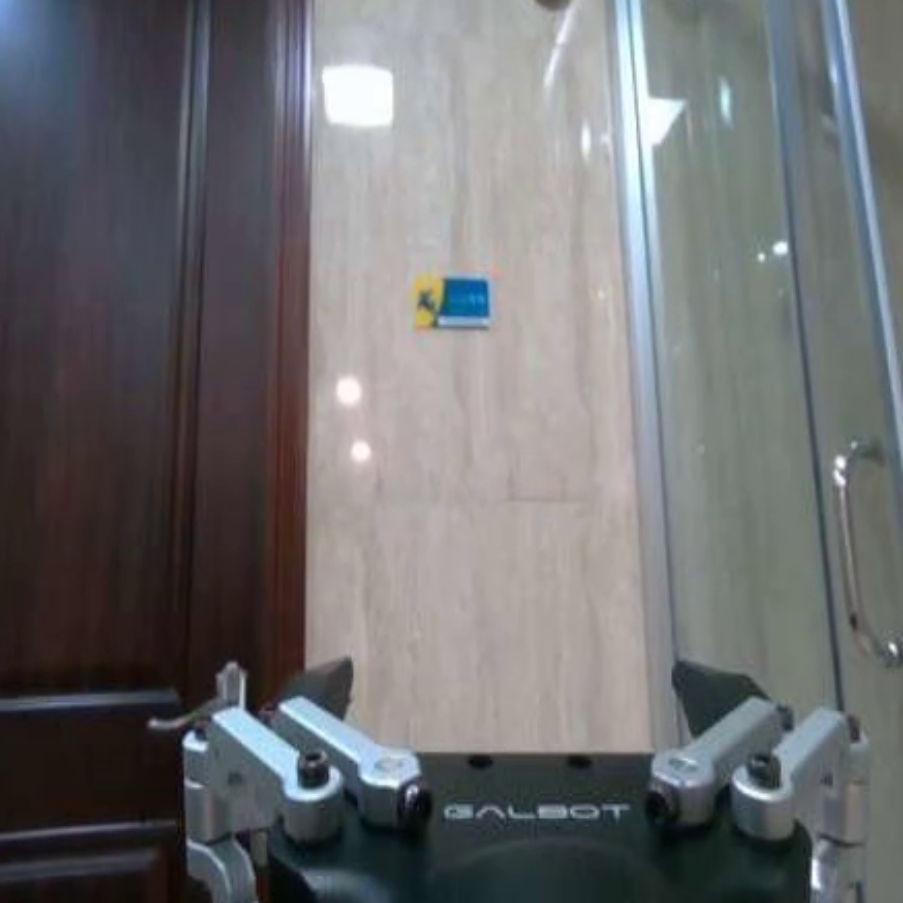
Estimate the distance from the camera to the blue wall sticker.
41.3 inches.
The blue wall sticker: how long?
4.5 inches.
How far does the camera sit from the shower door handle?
24.3 inches.
